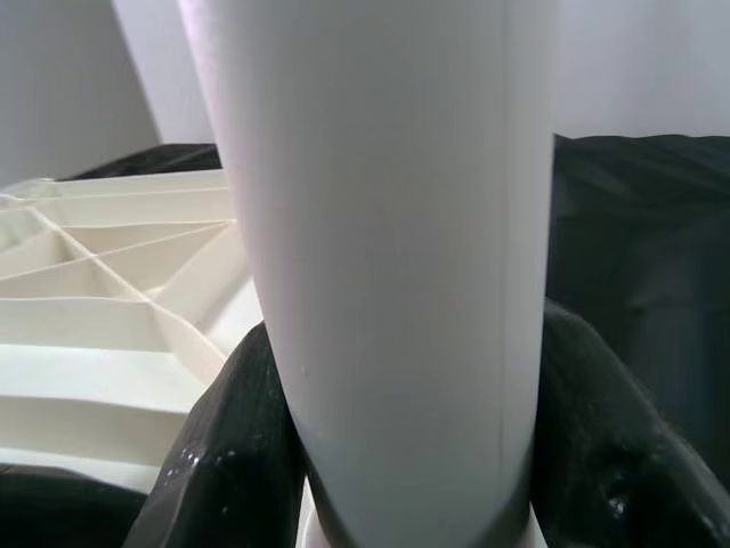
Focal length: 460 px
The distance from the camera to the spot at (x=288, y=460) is 62 millimeters.
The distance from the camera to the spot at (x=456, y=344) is 53 millimeters.
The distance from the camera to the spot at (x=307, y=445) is 63 millimeters.
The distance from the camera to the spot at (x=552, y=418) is 60 millimeters.
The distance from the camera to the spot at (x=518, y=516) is 66 millimeters.
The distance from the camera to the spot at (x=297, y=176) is 51 millimeters.
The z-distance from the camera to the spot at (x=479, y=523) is 62 millimeters.
